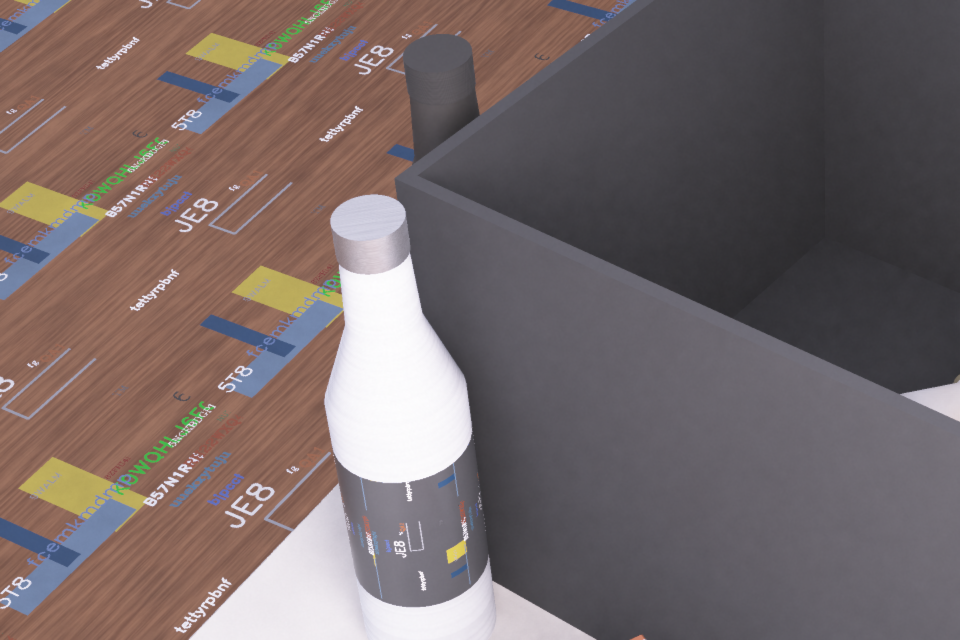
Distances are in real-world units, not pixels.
Q1. What distance separates pixel x=837, y=82 from pixel x=45, y=401?
A1. It comes to 1.36 meters.

Q2. Are the camera and pixel x=844, y=154 less than 0.6 meters apart?
A2. No

Q3. What's the z-distance of the bottle located at x=403, y=444 from the camera?
A3. About 1.00 meters.

